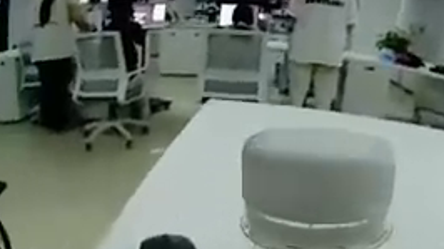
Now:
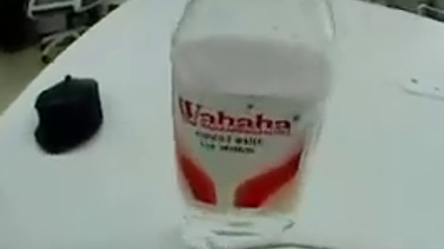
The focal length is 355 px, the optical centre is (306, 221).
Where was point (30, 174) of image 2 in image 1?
out of view
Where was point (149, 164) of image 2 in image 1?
out of view
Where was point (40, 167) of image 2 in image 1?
out of view
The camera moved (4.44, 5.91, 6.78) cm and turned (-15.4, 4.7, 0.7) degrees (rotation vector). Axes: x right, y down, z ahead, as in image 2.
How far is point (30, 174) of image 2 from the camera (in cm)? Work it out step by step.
In image 1: out of view, so can't triangulate
Estimated depth ≈ 20.4 cm
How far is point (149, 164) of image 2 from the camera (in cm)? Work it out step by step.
In image 1: out of view, so can't triangulate
Estimated depth ≈ 23.4 cm
